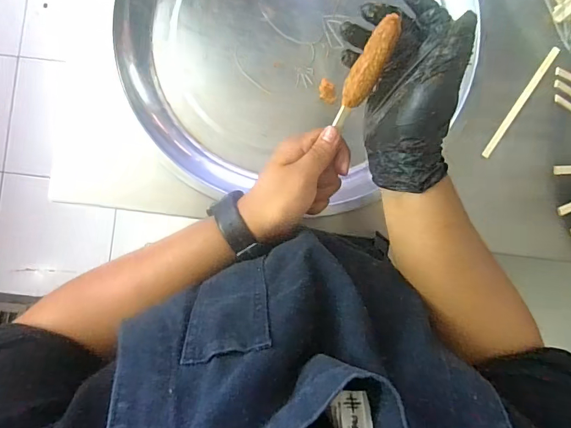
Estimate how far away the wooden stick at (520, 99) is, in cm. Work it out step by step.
Edges: (558, 47), (483, 158)
True span ≈ 17.9 cm
Apparent span = √((558 − 483)² + (158 − 47)²) = 134 px
Focal length ≈ 420 px
Depth = focal length × true span / apparent span = 420 × 17.9 / 134 = 56.1 cm
